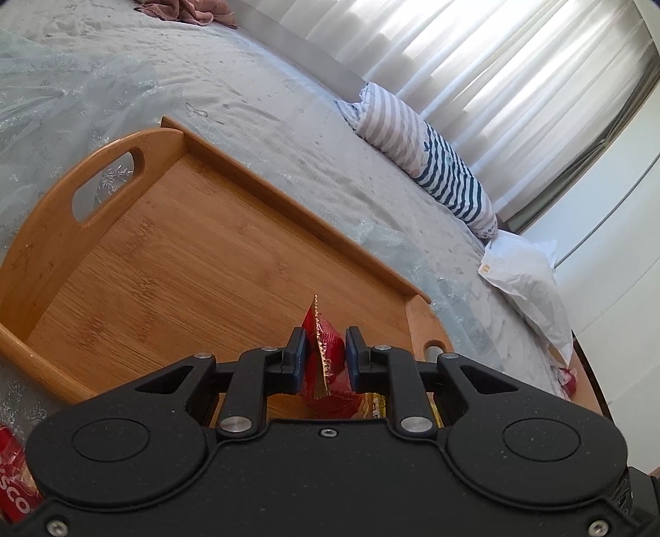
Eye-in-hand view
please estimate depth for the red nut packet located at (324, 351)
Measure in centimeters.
Approximately 13.4 cm.

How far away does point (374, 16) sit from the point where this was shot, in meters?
Approximately 1.140 m.

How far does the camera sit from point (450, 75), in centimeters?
Approximately 128.4 cm.

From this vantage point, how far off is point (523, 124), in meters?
Approximately 1.368 m.

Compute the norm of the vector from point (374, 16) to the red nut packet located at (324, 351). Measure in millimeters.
Approximately 1601 mm.

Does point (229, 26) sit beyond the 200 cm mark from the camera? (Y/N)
N.

